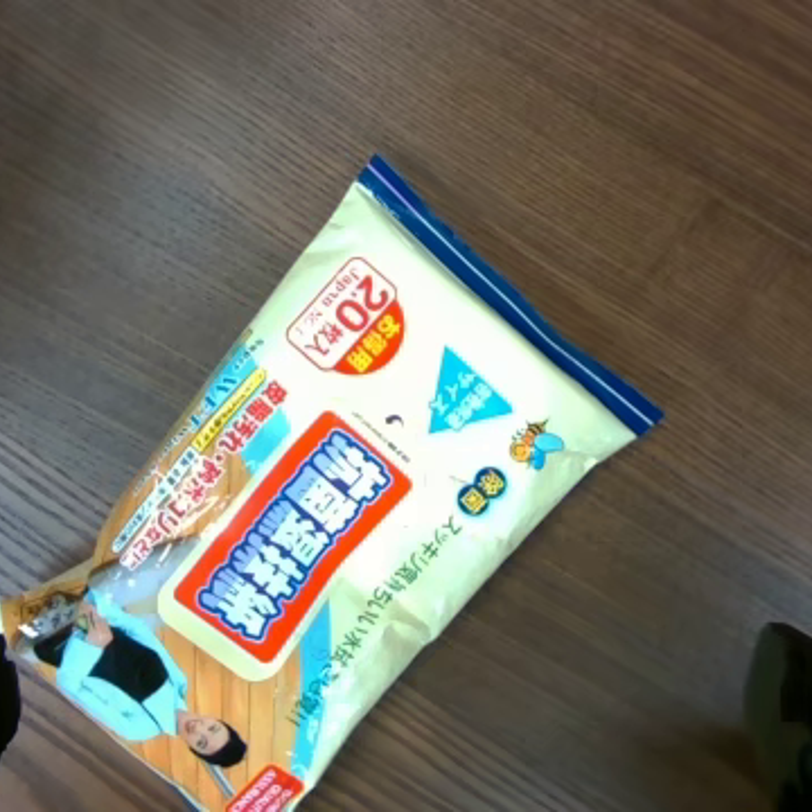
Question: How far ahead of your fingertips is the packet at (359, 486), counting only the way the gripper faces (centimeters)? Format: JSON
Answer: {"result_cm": 14.7}

